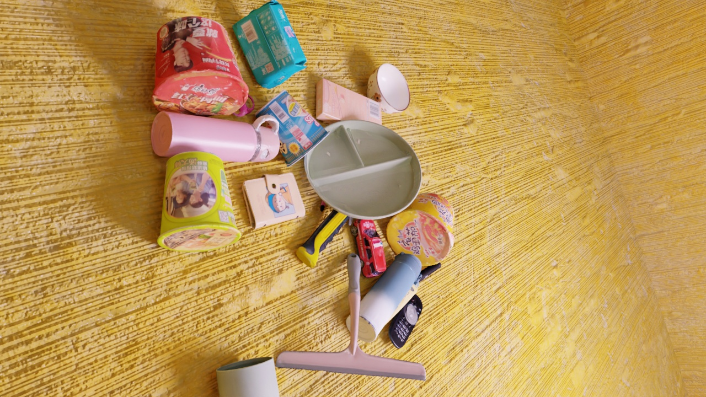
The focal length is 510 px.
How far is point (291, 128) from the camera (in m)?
0.847
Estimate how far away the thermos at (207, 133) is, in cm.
79.0
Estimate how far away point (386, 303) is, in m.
0.961
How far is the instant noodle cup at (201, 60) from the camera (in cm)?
75.9
